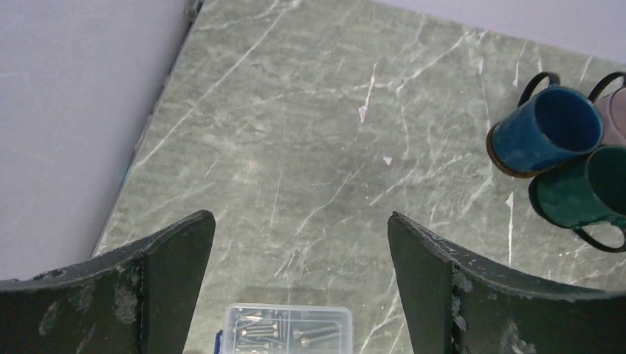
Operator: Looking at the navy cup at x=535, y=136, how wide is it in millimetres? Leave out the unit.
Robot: 85
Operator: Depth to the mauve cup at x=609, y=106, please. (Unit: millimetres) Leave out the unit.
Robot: 382
